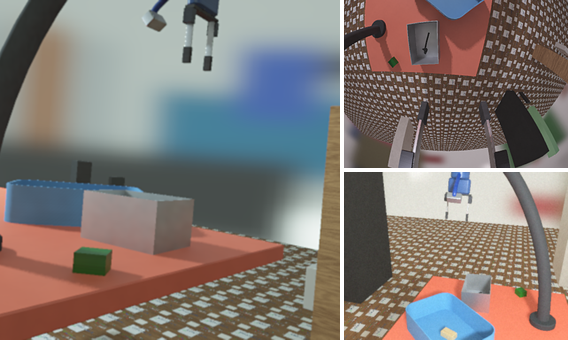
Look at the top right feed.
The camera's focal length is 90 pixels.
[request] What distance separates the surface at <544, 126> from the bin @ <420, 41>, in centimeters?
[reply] 294.7 cm
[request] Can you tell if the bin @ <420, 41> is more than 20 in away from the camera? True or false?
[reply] false
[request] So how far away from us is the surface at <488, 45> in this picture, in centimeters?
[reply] 111.8 cm
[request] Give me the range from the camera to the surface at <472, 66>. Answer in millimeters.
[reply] 450 mm
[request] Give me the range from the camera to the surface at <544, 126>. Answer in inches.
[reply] 58.2 in
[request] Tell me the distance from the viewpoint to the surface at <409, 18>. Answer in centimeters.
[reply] 29.1 cm
